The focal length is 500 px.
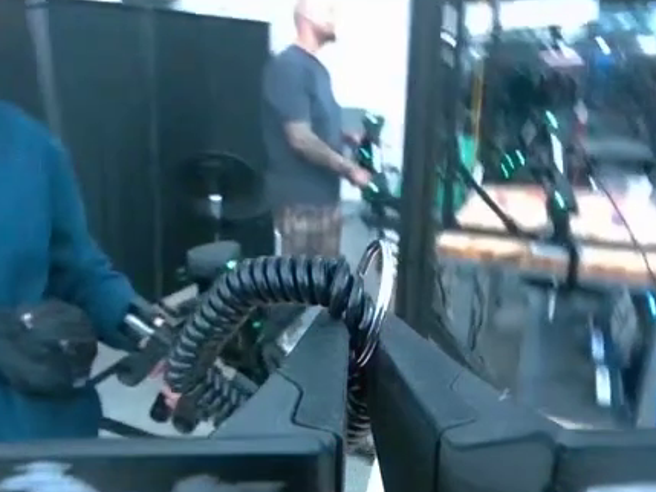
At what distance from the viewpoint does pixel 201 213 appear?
3.17 meters

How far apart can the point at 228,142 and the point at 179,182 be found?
48.3 centimetres

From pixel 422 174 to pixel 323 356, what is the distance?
0.48 m

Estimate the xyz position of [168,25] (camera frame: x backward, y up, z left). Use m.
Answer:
(-2.896, 1.301, 0.936)

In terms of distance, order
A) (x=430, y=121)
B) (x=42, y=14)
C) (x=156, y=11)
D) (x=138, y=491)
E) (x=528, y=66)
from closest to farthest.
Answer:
(x=138, y=491)
(x=430, y=121)
(x=42, y=14)
(x=156, y=11)
(x=528, y=66)

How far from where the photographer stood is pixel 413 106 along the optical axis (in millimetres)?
522

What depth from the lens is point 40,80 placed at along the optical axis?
7.578 ft

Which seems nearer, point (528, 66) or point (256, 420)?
point (256, 420)

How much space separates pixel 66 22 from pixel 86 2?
16.8 centimetres

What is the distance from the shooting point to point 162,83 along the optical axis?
2.87 meters

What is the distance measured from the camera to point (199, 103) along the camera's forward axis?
309.1cm

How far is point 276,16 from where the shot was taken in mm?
3482

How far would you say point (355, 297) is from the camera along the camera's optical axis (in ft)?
0.33

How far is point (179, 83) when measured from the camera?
2.97 metres

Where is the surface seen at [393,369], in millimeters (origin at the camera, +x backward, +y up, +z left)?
(-81, -20, -11)

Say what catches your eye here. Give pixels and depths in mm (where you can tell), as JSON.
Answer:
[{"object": "coil", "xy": [242, 307], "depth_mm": 112}, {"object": "black spring keychain", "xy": [282, 278], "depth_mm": 106}, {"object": "table", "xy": [578, 225]}]

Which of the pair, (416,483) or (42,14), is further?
(42,14)

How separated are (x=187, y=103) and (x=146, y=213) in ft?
2.40
